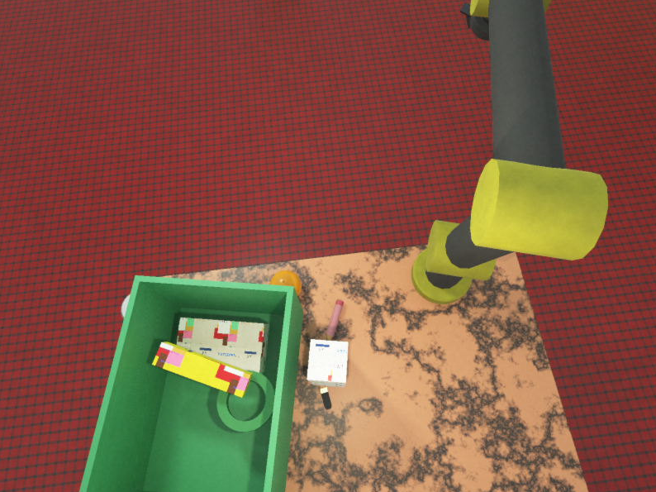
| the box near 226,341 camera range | 86.2 cm |
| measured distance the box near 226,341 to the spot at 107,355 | 98.1 cm |
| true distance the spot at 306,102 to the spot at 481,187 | 163.6 cm |
